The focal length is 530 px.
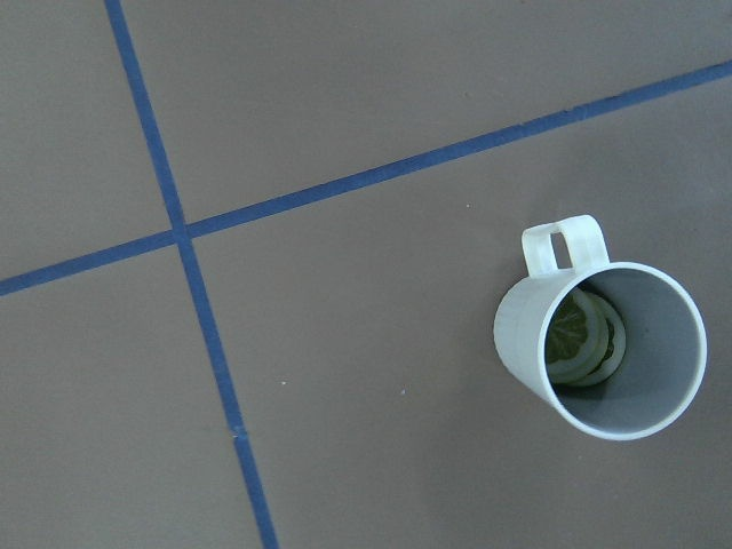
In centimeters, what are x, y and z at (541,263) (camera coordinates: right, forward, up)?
(11.2, 34.0, 0.9)

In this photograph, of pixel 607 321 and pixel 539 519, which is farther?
pixel 539 519

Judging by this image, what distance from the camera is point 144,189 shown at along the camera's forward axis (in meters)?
0.35

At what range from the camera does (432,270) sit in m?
0.35

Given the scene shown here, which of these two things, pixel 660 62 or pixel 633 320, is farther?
pixel 660 62

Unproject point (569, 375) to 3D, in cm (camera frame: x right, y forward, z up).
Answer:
(12.6, 33.1, -6.1)

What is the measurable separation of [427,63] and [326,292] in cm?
16.6

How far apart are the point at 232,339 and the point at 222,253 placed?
0.06 m

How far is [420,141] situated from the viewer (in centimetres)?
35.3

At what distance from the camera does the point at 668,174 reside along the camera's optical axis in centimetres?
35.6

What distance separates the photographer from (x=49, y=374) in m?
0.35

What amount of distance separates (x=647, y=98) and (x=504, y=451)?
255 millimetres

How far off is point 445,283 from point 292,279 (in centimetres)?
10.2

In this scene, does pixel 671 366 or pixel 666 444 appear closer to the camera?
pixel 671 366

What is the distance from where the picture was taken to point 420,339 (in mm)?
354

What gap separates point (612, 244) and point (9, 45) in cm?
42.0

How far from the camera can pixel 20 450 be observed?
34.9cm

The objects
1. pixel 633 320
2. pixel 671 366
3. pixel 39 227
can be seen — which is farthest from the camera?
pixel 39 227

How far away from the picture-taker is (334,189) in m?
0.35

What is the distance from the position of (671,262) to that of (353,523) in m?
0.28

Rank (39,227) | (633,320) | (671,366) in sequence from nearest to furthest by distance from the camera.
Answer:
1. (671,366)
2. (633,320)
3. (39,227)

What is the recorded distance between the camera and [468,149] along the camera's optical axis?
1.160ft

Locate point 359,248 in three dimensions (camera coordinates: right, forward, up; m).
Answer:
(-0.005, 0.353, 0.019)
